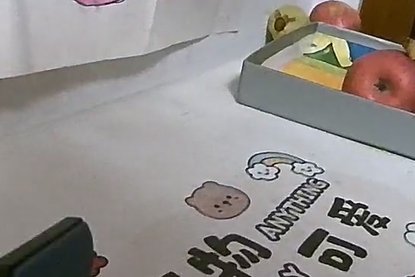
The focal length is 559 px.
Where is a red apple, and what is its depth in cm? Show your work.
Pixel: (386, 80)
Opposite edges: (381, 103), (396, 50)
Span in pixels = sqrt((396 - 381)^2 + (103 - 50)^2) = 55 px
True span ≈ 4.5 cm
Distance from the camera = focal length * true span / span in pixels = 559 * 4.5 / 55 = 45.7 cm
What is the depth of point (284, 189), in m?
0.346
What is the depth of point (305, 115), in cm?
45.2
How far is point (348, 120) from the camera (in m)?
0.439
